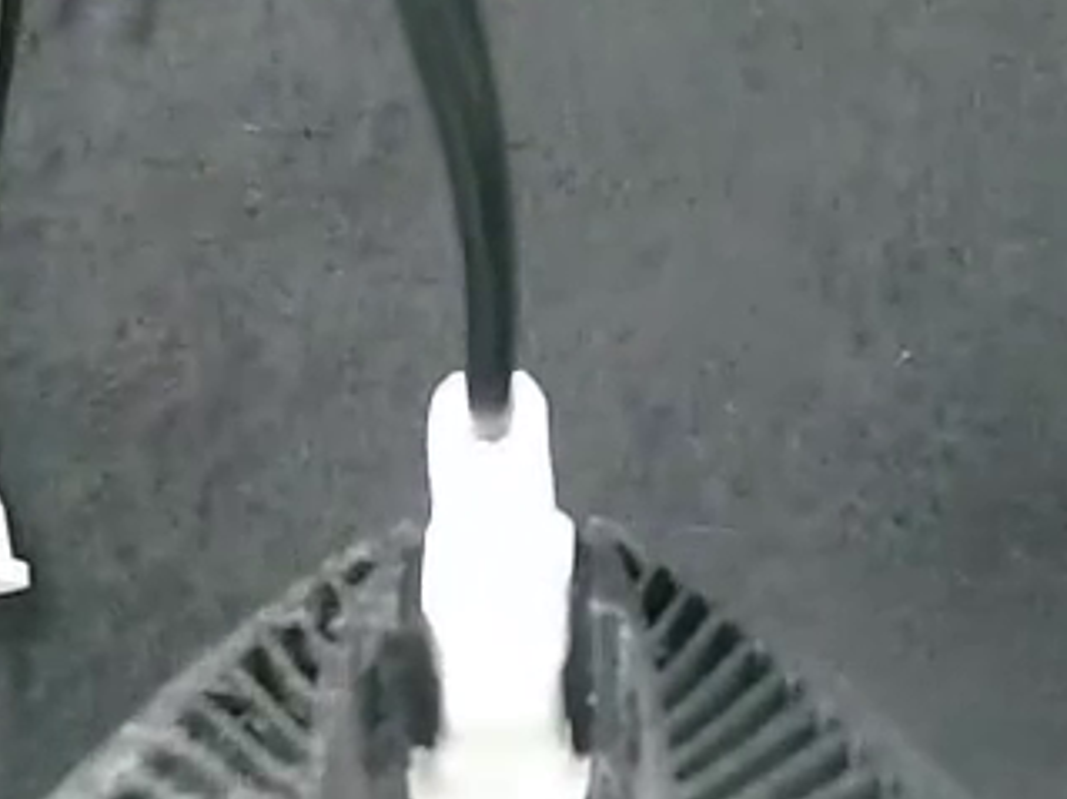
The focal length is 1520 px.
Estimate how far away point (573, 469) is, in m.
0.22
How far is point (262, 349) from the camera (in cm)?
22.6
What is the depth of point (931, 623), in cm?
20.7
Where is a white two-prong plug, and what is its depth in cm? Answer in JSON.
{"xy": [500, 660], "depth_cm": 12.2}
